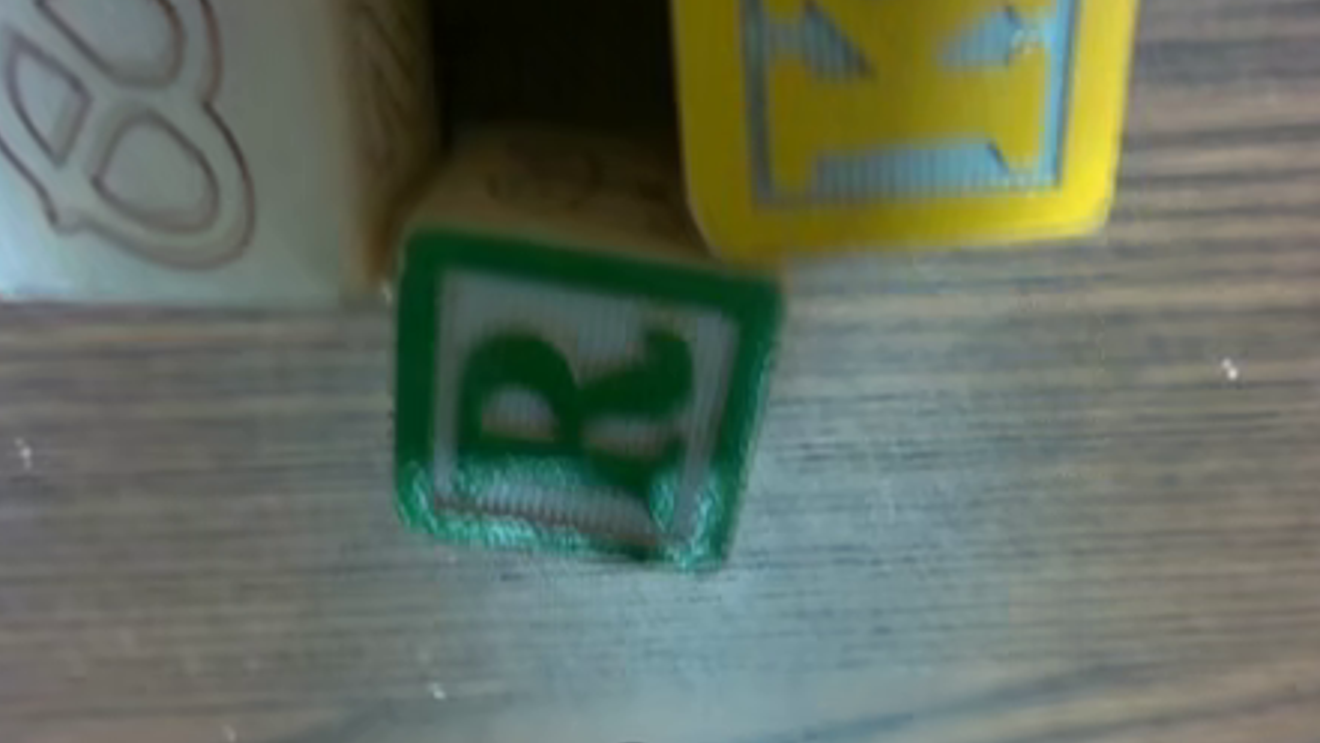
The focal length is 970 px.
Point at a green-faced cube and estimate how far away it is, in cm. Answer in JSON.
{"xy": [585, 343], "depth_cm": 7.6}
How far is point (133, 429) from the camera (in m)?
0.114
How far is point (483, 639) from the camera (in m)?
0.133
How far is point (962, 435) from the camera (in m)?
0.117
